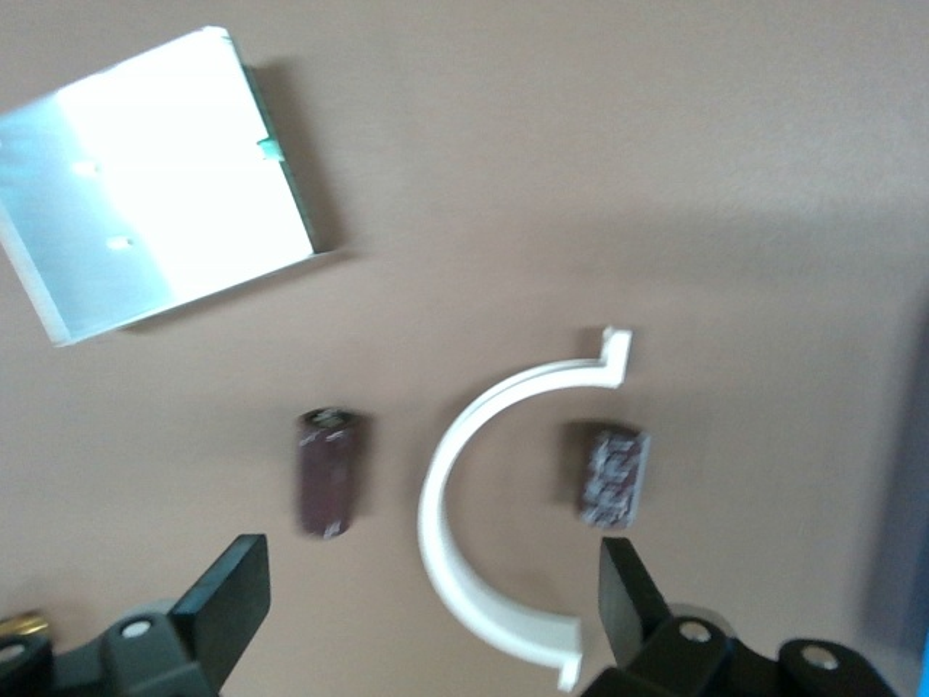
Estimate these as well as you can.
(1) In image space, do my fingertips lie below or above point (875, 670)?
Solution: above
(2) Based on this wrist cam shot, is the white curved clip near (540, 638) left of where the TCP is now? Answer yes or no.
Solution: no
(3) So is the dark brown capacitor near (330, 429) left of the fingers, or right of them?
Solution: left
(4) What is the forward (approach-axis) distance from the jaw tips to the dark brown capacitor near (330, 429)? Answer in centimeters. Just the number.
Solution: 11.9
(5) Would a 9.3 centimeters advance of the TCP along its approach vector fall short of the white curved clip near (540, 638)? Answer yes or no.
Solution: yes
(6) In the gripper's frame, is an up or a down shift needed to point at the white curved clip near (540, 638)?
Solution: down
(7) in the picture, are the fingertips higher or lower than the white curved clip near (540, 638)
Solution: higher
